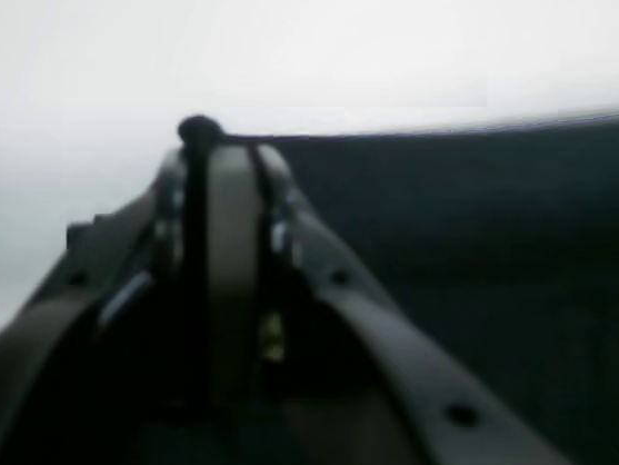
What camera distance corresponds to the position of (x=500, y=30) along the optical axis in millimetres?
246

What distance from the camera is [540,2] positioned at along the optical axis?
24.9 cm

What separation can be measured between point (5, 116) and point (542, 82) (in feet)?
0.691

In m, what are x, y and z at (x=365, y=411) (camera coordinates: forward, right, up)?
(0.074, 0.006, -0.021)

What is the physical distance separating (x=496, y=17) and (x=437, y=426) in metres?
0.218

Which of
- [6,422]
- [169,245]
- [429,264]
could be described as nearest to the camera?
[6,422]

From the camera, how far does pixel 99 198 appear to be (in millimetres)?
223

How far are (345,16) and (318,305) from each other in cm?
18.4

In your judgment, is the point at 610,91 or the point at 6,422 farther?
the point at 610,91

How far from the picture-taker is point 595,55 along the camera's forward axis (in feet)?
0.815

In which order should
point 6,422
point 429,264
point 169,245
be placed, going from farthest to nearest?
1. point 429,264
2. point 169,245
3. point 6,422

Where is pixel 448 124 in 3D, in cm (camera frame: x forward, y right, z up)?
(24.0, 5.2, 4.2)

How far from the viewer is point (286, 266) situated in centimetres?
9.5

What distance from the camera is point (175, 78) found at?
231 millimetres

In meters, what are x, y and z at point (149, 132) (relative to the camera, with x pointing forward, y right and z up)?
(0.227, -0.063, 0.039)

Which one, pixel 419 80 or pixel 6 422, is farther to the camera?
pixel 419 80

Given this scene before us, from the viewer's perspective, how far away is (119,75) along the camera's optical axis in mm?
229

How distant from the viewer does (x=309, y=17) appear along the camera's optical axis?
0.786 feet

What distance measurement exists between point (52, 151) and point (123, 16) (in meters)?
0.062

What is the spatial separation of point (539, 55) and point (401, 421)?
0.216m

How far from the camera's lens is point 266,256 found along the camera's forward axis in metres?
0.101

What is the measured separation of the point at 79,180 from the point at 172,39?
6.8cm

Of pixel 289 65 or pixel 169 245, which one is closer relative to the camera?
pixel 169 245
